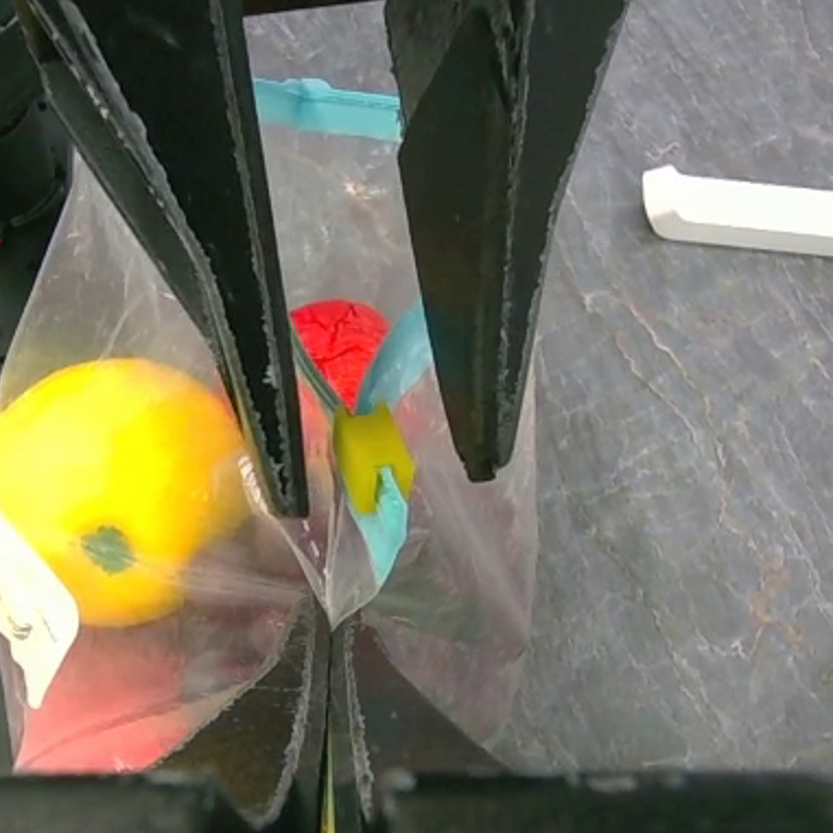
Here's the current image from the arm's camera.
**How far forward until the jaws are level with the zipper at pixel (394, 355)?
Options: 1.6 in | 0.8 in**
1.6 in

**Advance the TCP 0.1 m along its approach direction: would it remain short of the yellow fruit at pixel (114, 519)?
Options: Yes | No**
No

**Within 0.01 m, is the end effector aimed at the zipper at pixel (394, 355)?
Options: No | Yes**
No

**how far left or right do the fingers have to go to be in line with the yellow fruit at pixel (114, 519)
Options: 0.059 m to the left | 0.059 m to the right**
0.059 m to the left

